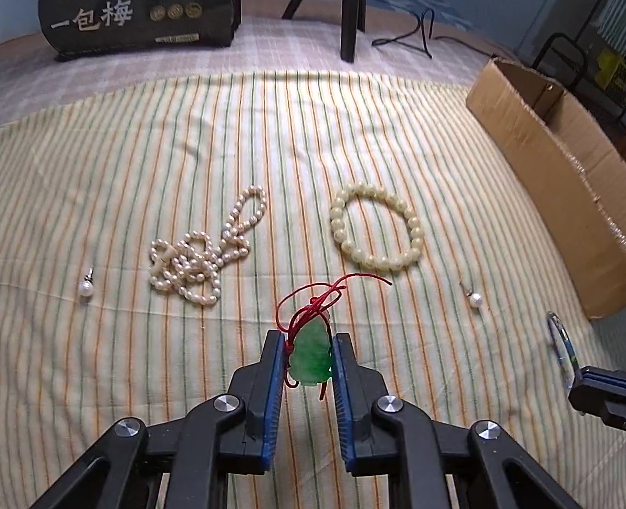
Question: What's the camera's distance to point (409, 59)? I need it in mm. Leave out the unit.
Answer: 332

Question: What's the camera's distance to point (426, 265)? I need it in mm. Leave out the unit.
Answer: 186

Question: What's the camera's distance to point (183, 15)? I need it in mm. Leave out the unit.
Answer: 237

